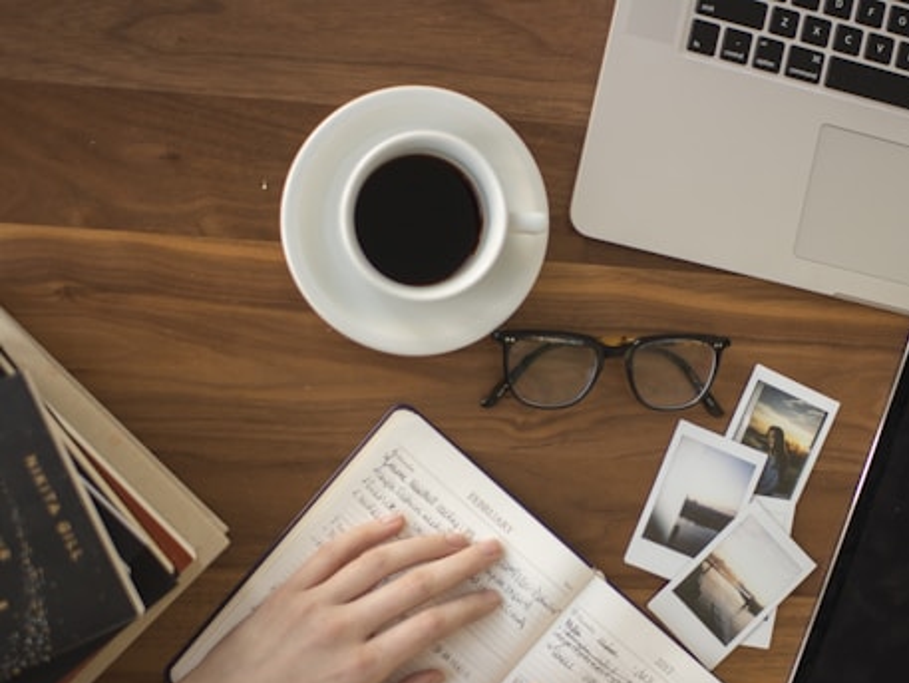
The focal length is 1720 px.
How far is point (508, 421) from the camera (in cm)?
103.6
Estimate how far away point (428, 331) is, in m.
0.951
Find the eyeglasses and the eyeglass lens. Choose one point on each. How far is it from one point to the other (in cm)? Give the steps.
Eyeglasses: pixel (585, 361), depth ≈ 103.8 cm
Eyeglass lens: pixel (551, 371), depth ≈ 103.5 cm
Difference in the image plane ≈ 2.1 cm
Depth difference = 103.8 - 103.5 = 0.3 cm
Distance = √(difference in the image plane² + depth difference²) = √(2.1² + 0.3²) = 2.1 cm
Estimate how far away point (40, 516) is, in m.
0.901
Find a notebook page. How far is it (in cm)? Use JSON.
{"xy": [466, 654], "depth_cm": 103.4}
